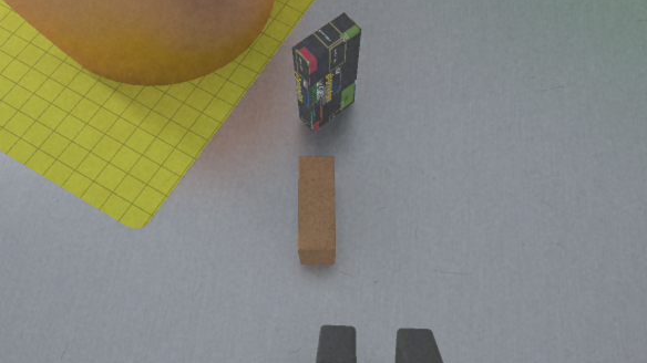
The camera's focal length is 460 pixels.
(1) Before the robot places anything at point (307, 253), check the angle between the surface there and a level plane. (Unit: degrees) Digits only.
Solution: 88
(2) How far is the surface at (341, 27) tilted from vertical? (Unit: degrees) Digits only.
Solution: 90
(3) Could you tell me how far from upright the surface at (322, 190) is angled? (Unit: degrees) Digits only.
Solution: 90
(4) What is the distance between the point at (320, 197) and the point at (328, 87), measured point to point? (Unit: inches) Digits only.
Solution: 3.0
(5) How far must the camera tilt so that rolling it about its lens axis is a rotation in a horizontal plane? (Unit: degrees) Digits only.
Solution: 23
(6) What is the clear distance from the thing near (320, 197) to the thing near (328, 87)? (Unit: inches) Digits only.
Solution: 1.5
